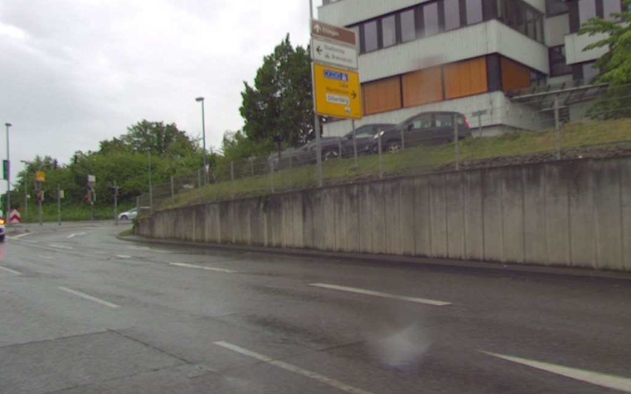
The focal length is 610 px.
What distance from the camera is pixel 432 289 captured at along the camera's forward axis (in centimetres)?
1347

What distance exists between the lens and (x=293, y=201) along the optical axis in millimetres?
18076

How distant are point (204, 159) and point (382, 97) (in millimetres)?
52221

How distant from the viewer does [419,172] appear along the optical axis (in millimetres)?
14616

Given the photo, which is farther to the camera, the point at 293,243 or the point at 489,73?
the point at 489,73

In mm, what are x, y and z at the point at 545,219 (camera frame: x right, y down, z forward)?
(4422, 424, 11288)

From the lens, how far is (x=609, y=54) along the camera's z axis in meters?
25.3

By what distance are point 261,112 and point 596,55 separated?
65.5 ft

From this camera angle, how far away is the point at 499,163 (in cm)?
1271

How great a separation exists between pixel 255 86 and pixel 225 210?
2084 cm

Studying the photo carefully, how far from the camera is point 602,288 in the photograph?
9999 mm

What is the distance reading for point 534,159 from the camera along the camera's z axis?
39.2ft

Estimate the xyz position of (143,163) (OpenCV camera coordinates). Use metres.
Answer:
(-22.27, -4.28, 82.03)

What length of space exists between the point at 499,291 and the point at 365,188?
15.3 ft

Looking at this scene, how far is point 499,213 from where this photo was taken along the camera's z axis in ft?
39.8

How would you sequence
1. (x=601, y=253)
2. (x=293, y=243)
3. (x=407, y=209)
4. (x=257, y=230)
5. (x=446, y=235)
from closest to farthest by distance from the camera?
(x=601, y=253) → (x=446, y=235) → (x=407, y=209) → (x=293, y=243) → (x=257, y=230)

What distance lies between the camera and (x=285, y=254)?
57.3 ft

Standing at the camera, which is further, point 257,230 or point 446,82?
point 446,82

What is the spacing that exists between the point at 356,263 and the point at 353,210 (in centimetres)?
161

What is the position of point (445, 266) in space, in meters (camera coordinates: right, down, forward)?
(2.75, 1.43, 12.56)

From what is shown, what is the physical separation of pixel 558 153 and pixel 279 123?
26.1m

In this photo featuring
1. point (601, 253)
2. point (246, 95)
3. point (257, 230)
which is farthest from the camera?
point (246, 95)
